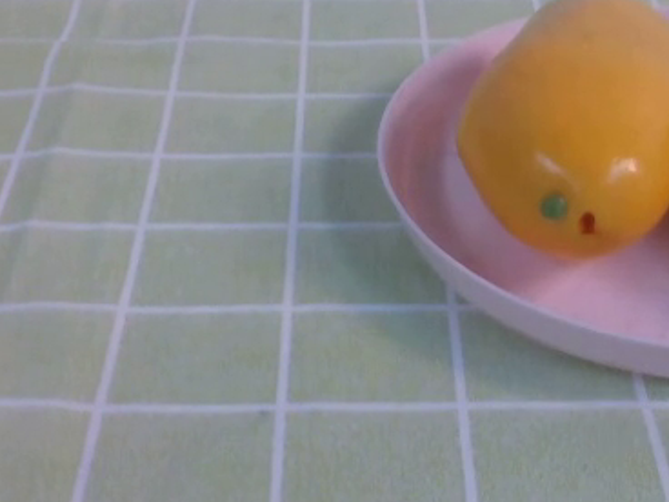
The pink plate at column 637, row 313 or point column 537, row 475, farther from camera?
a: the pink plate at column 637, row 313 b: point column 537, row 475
a
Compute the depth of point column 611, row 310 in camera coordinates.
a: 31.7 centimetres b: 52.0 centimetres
a
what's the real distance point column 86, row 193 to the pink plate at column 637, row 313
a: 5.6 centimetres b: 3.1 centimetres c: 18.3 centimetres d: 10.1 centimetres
c
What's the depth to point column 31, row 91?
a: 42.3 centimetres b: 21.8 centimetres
a
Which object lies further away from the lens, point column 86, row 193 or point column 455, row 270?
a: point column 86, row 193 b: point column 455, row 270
a
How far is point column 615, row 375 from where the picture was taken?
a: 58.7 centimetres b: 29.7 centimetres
b
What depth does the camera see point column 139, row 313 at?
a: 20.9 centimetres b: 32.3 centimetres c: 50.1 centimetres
b
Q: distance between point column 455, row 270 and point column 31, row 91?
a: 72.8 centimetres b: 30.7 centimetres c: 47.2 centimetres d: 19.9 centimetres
d
